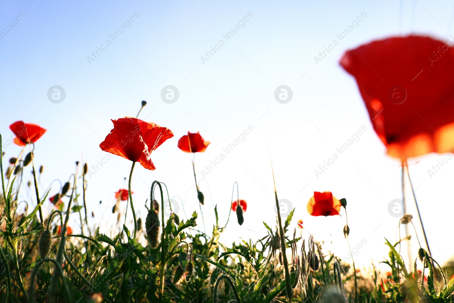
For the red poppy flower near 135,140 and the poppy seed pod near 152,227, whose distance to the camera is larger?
red poppy flower

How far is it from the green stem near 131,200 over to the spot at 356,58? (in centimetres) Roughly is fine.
22

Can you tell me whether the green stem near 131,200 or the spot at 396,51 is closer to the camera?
spot at 396,51

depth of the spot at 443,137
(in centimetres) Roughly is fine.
16

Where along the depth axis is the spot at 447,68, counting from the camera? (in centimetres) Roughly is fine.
16

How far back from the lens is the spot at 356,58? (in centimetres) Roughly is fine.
17

